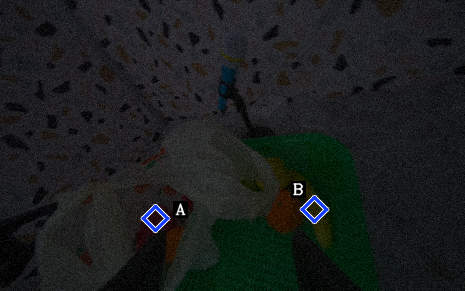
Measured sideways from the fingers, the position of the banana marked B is 153 mm to the right.
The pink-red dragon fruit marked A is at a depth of 363 mm.
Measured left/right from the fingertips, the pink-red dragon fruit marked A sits 161 mm to the left.
